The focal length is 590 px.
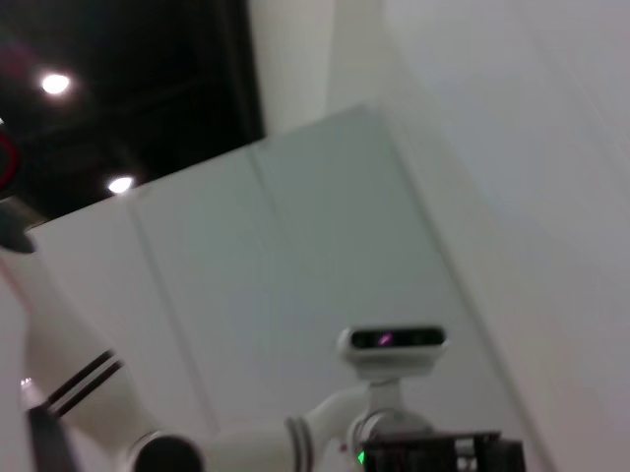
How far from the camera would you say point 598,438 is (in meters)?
1.093

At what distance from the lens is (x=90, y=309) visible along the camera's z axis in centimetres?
160.6

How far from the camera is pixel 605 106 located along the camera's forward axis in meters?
0.734

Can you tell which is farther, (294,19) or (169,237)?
(294,19)

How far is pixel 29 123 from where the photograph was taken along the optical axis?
13.444 ft

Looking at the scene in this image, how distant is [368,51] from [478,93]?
64.6 centimetres

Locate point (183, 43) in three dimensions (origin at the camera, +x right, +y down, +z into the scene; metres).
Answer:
(-0.947, -1.334, 4.115)

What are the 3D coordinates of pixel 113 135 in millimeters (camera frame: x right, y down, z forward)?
(-1549, -767, 4470)

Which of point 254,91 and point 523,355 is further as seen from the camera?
point 254,91

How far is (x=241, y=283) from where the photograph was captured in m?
1.618

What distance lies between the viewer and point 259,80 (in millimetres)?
3483

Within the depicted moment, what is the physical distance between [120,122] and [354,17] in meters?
3.225

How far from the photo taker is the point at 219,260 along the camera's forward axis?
64.22 inches

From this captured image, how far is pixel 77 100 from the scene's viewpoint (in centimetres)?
413.3

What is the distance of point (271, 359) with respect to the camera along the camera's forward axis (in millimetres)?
1582

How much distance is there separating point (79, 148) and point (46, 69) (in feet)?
2.518

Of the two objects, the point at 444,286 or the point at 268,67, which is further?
the point at 268,67

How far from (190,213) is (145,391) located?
0.488 m

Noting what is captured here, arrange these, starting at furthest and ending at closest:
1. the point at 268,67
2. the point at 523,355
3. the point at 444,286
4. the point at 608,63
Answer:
the point at 268,67
the point at 444,286
the point at 523,355
the point at 608,63

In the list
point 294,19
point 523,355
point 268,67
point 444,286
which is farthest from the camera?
point 268,67

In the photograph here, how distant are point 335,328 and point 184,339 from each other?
0.401 meters

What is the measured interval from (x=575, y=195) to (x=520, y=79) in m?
0.189

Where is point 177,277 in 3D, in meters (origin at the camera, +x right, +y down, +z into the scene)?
(-0.391, 0.108, 1.620)
